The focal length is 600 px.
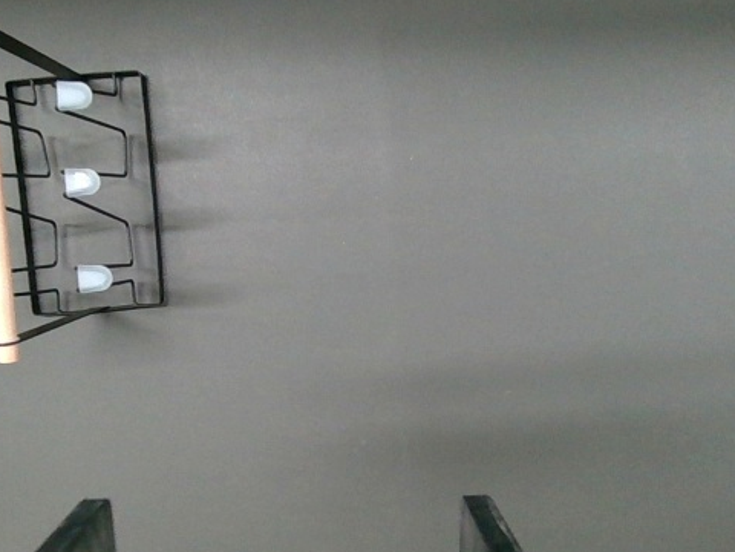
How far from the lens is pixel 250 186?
58.5cm

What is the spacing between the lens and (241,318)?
0.59 meters

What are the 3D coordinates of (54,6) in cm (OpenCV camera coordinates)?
(-30.0, -25.7, 56.0)

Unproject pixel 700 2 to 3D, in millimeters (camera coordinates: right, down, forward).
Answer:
(315, -259, 600)

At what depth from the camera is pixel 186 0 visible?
0.57m

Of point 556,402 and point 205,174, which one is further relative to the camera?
point 556,402

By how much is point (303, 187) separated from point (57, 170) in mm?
245

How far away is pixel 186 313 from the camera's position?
0.59m

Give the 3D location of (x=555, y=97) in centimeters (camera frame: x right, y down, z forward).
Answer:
(18.1, -17.2, 59.8)

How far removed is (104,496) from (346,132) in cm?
45.3

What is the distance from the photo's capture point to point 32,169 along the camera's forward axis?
1.868 ft

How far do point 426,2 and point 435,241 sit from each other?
0.23 m

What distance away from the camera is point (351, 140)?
1.929ft

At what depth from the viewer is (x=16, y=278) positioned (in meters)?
0.58

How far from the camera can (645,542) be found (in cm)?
64.0

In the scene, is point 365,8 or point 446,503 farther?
point 446,503

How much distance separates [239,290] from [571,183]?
0.35 metres

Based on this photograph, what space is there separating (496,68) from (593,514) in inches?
18.53

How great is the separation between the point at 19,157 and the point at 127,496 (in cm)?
36.3

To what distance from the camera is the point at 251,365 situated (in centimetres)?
59.9
